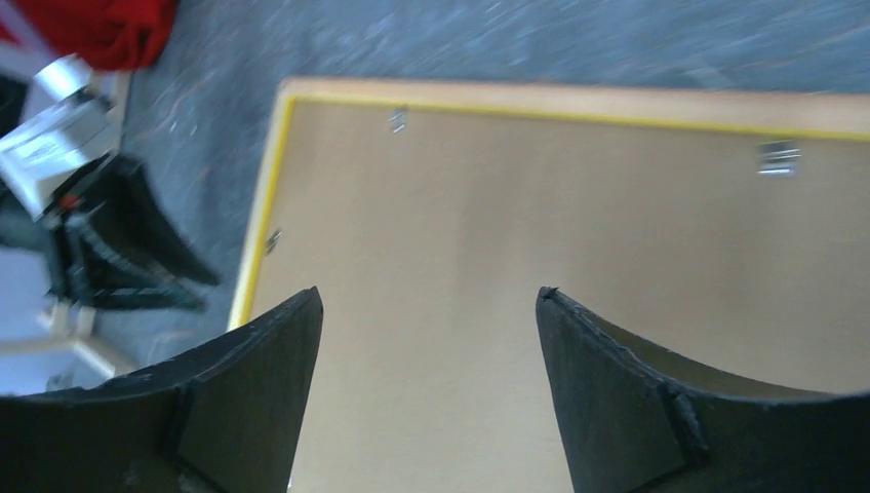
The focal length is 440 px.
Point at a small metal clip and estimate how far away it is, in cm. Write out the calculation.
Position in the image: (781, 151)
Opposite edges: (779, 174), (780, 141)
Size in pixels = √((780 - 779)² + (174 - 141)²) = 33 px
Real size ≈ 1.5 cm
Distance from the camera = focal length × real size / size in pixels = 440 × 1.5 / 33 = 20.0 cm
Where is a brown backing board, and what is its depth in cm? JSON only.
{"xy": [469, 210], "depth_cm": 27.8}
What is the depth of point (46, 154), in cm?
26.2
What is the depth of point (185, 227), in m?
0.472
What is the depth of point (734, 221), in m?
0.201
